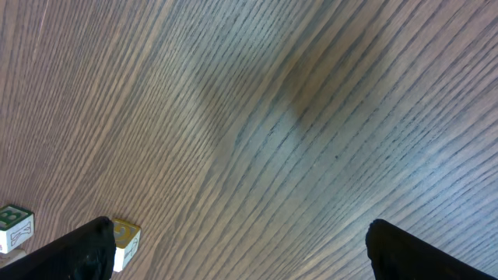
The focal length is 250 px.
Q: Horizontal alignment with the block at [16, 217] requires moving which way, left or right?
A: left
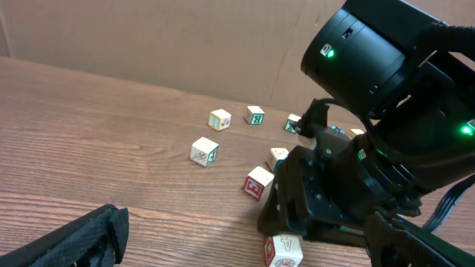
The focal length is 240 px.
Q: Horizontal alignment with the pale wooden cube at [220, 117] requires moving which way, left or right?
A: left
